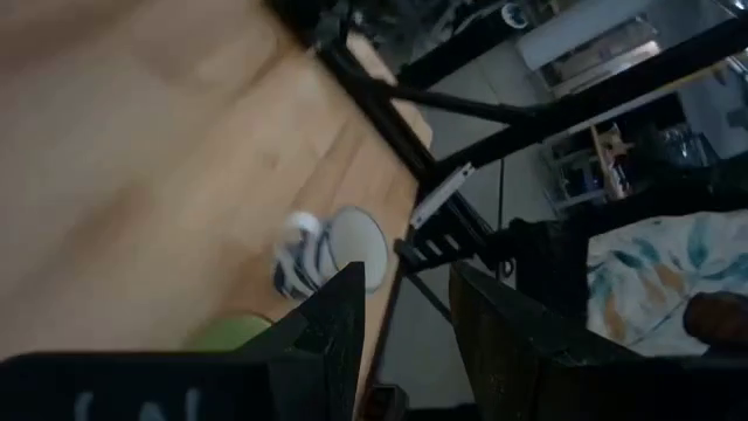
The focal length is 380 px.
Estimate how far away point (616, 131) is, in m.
4.822
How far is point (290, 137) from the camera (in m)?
0.505
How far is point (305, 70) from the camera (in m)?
0.579
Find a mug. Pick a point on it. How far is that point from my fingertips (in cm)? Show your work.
Where the fingertips would meet: pixel (411, 280), depth: about 11.0 cm
Mug: pixel (344, 240), depth: about 35.9 cm
Ahead = object depth - fingertip depth = 35.9 - 11.0 = 24.9 cm
Right of the fingertips: about -4.1 cm
Down from the fingertips: about 0.6 cm
Distance = sqrt(ahead^2 + right^2 + down^2) = sqrt(24.9^2 + (-4.1)^2 + 0.6^2) = 25.2 cm
